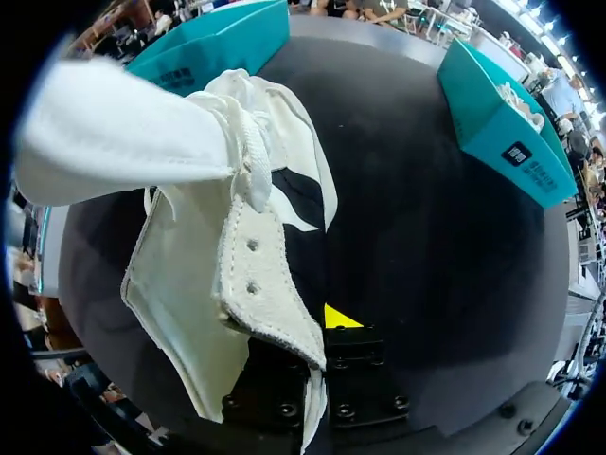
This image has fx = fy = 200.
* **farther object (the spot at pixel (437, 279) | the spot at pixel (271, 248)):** the spot at pixel (437, 279)
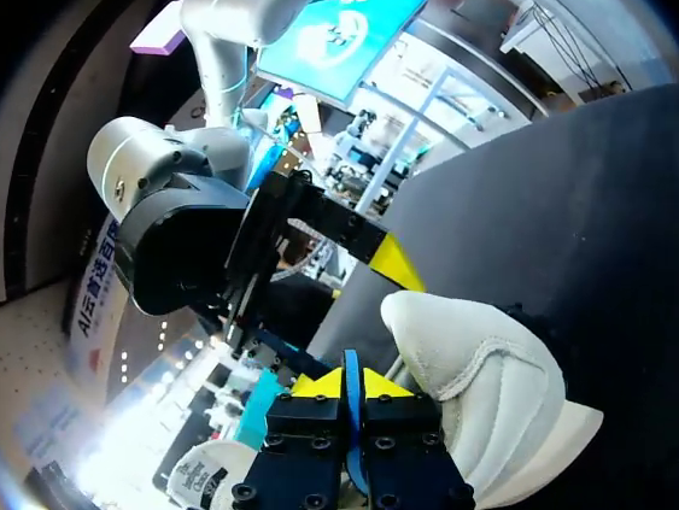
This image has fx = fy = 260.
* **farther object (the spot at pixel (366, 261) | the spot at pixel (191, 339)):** the spot at pixel (191, 339)
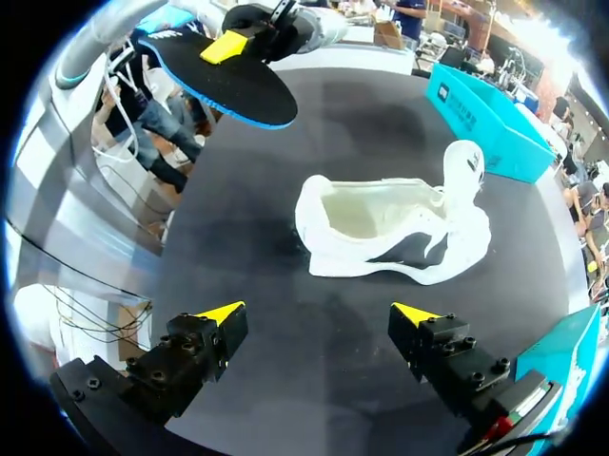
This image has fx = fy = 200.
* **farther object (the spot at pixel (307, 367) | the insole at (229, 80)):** the spot at pixel (307, 367)
